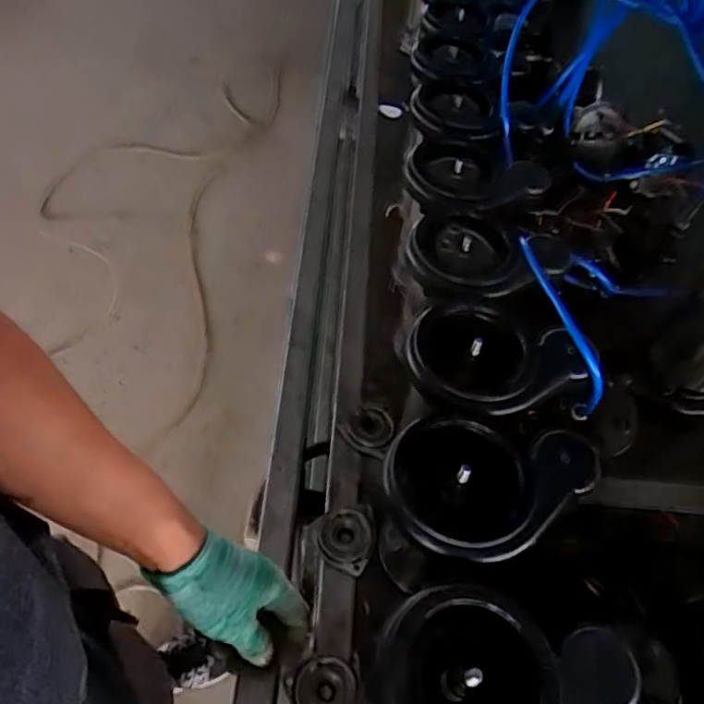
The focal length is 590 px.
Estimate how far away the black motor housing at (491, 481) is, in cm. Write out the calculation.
Edge pixels: (384, 461), (596, 483)
True span ~ 16.4 cm
Span in pixels = sqrt((596 - 384)**2 + (483 - 461)**2) = 213 px
Depth = focal length * true span / span in pixels = 590 * 16.4 / 213 = 45.4 cm
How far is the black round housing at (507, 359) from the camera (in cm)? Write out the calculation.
Edge pixels: (409, 335), (583, 384)
True span ~ 16.1 cm
Span in pixels = sqrt((583 - 409)**2 + (384 - 335)**2) = 181 px
Depth = focal length * true span / span in pixels = 590 * 16.1 / 181 = 52.5 cm
